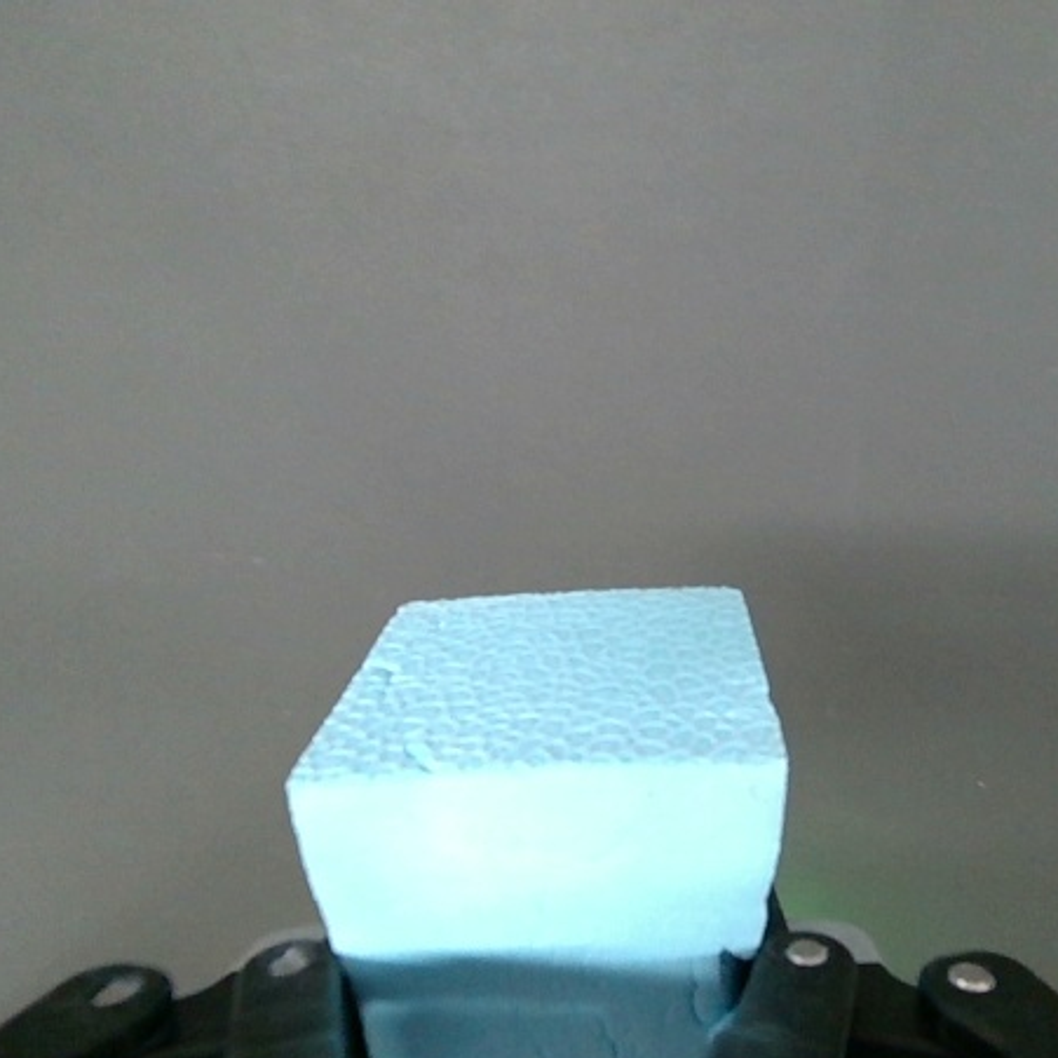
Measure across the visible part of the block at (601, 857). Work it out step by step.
Actual span ≈ 5.7 cm
Endpoints: (305, 866), (777, 852)
Span in the image = √((777 − 305)² + (866 − 852)²) = 472 px
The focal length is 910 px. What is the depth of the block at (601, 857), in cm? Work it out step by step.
Distance from the camera = focal length × actual span / span in the image = 910 × 5.7 / 472 = 11.0 cm
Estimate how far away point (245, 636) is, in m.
0.605
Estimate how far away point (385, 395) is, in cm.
54.6
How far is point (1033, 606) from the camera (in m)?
0.562
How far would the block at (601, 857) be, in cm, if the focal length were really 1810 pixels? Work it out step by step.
Distance from the camera = focal length × actual span / span in the image = 1810 × 5.7 / 472 = 21.9 cm
